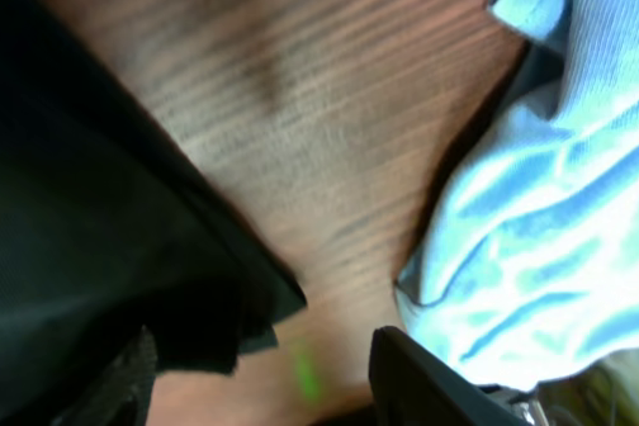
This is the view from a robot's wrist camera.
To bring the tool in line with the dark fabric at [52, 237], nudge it left.
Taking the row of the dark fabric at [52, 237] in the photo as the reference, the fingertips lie below it.
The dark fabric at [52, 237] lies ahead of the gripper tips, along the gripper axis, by 29 millimetres.
